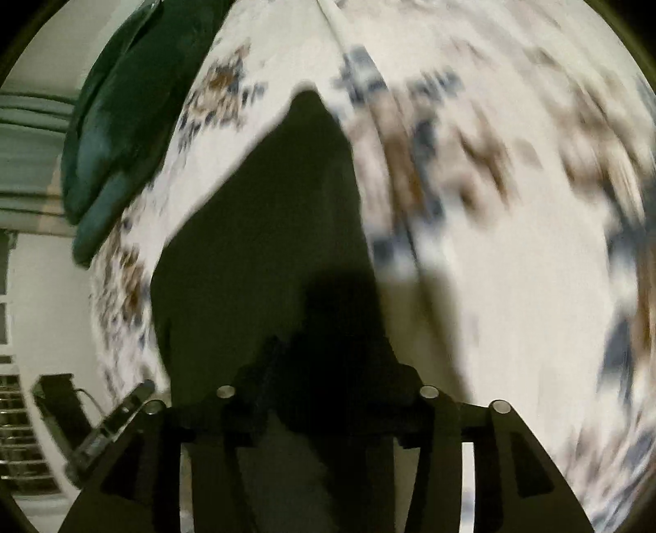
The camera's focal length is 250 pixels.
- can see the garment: Yes.
